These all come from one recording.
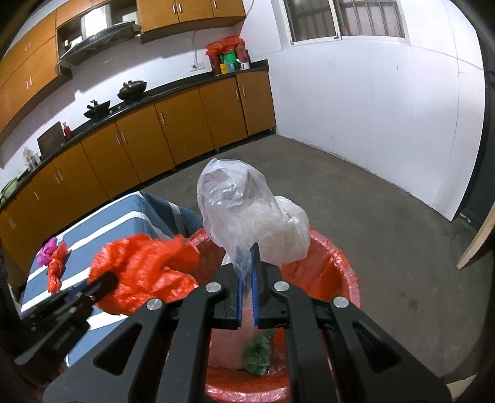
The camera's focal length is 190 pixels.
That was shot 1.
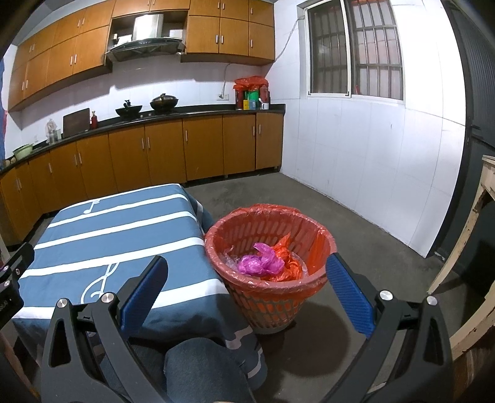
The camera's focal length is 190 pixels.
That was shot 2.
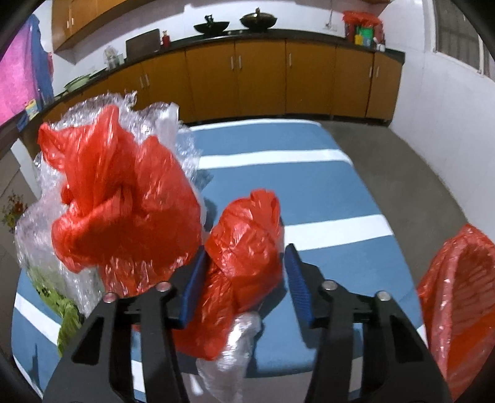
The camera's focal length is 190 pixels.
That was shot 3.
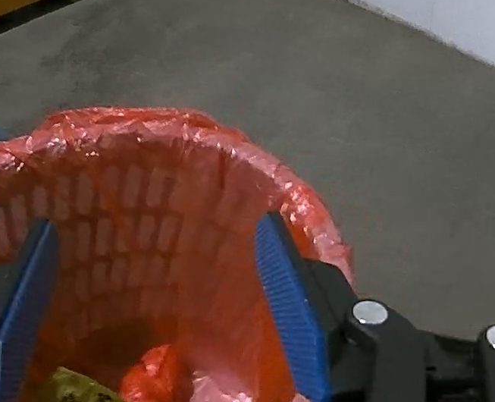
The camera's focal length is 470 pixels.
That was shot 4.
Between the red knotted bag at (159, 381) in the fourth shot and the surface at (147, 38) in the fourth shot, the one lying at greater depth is the surface at (147, 38) in the fourth shot.
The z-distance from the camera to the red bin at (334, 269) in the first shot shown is 23 cm.
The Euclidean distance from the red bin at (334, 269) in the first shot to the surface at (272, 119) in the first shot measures 198 cm.
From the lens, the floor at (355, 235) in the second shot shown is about 119 cm away.
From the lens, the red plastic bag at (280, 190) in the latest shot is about 28 cm away.
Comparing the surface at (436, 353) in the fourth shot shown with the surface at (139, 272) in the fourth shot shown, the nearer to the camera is the surface at (436, 353) in the fourth shot shown.
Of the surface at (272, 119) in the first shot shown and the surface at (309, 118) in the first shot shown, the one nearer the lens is the surface at (309, 118) in the first shot shown.
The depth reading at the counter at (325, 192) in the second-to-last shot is 20 cm.
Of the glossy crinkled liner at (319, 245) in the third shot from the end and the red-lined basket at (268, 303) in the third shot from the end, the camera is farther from the glossy crinkled liner.
